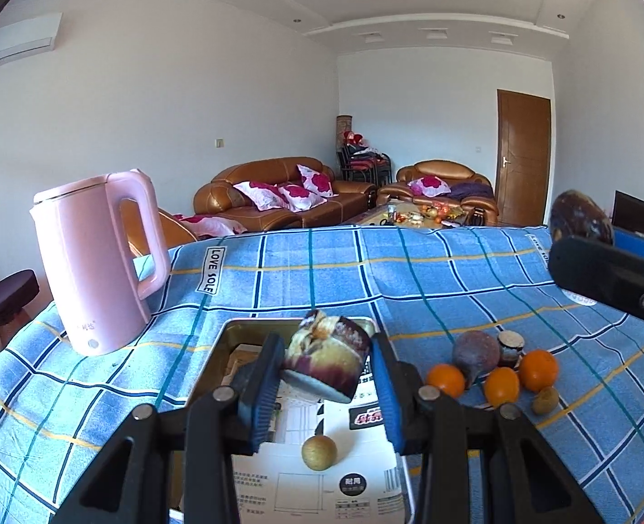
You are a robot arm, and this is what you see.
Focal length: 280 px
Need depth of the surface at [396, 248] from the camera. 0.44 m
Estimate how far from the lens the surface at [202, 100] is. 2.18 m
Find the distance between the surface at [519, 209] and the camera. 3.41 m
i need the depth for the surface at [465, 155] 3.54 m
what depth is the surface at [360, 185] at 3.52 m
distance camera the surface at [474, 187] 3.09 m
